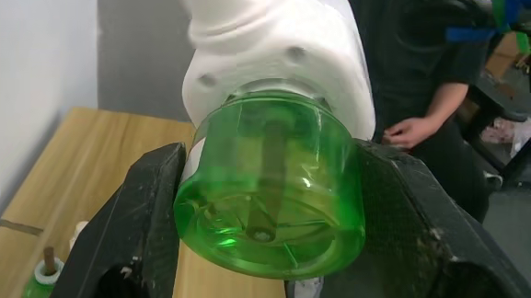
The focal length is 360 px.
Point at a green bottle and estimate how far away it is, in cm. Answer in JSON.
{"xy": [266, 198], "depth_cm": 7.6}
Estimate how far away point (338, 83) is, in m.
0.098
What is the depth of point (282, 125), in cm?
8.6
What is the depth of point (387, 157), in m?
0.078
